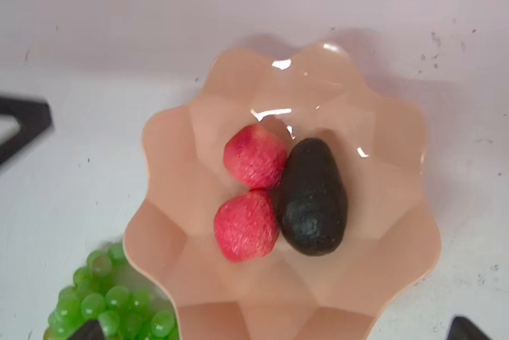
### Which is more compact in actual size, the avocado or the peach fruit bowl seen at (289, 305)?
the avocado

### Going by the picture alone, is the avocado up or down from the peach fruit bowl seen at (289, 305)? One word.
up

